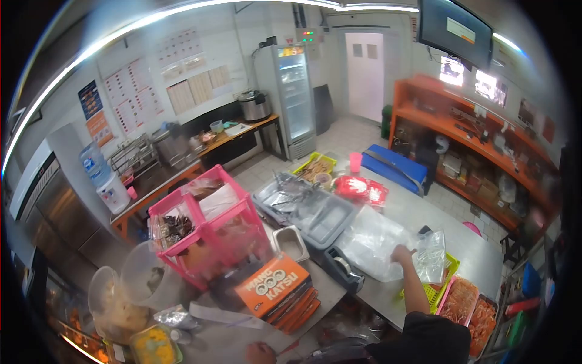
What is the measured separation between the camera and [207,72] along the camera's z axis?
5.574 ft

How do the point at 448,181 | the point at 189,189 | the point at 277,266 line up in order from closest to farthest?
the point at 277,266 < the point at 189,189 < the point at 448,181

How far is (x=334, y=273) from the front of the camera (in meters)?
0.655

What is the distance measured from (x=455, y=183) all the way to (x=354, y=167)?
5.239 ft

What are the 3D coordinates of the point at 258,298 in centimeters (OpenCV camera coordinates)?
(-7.3, 27.1, 39.8)

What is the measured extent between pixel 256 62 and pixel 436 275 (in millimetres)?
2492

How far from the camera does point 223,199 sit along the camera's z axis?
2.106 feet

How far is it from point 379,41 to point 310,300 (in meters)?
3.506

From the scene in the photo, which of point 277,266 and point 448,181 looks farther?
point 448,181

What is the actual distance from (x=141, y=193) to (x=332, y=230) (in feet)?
5.299

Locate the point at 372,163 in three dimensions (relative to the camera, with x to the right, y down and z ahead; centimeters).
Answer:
(55.3, -16.1, 111.9)

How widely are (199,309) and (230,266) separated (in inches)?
9.15

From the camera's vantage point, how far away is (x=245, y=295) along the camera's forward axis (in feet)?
1.339

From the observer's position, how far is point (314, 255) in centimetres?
73.5

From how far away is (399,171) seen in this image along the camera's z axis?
105.9cm

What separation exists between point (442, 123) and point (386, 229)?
1.902 m

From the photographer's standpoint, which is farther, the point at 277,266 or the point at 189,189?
the point at 189,189

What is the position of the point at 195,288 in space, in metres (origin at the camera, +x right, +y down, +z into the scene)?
(-0.371, 0.405, 0.603)

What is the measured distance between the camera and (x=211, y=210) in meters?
0.607

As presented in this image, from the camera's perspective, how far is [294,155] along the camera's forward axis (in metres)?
2.447

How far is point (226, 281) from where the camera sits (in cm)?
64.7

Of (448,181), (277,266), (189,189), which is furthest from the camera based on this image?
(448,181)
